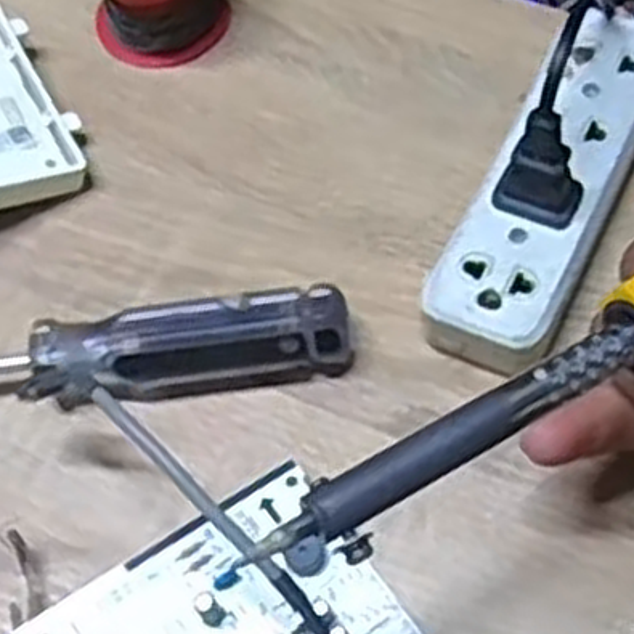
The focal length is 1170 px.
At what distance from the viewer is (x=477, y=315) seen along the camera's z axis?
1.218 ft

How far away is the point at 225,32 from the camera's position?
47.5cm

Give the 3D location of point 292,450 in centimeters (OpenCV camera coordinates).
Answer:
(-0.8, 4.3, 38.0)

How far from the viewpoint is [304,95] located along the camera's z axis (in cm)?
45.6

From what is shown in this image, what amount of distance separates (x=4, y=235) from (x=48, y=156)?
3.3cm

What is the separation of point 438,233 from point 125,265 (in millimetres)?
112

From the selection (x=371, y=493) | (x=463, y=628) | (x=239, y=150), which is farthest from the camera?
(x=239, y=150)

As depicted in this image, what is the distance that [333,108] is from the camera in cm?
45.0

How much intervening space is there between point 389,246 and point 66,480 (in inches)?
5.37

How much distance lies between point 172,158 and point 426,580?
189mm

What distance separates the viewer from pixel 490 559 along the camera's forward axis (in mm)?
356

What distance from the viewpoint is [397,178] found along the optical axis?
1.417ft

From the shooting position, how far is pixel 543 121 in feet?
1.18

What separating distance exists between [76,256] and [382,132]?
0.398 feet

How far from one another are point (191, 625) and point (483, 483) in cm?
10.0

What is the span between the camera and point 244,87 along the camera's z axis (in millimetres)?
461

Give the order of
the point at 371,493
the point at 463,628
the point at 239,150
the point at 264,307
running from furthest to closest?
1. the point at 239,150
2. the point at 264,307
3. the point at 463,628
4. the point at 371,493

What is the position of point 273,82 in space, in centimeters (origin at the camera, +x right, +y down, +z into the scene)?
(-1.6, -9.0, 46.1)

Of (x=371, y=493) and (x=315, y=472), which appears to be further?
(x=315, y=472)

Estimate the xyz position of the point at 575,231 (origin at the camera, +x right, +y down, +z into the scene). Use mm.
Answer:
(86, -28, 383)

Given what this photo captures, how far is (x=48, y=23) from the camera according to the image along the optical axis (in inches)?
19.42

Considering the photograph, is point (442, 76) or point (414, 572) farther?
point (442, 76)

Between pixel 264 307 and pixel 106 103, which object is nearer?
pixel 264 307
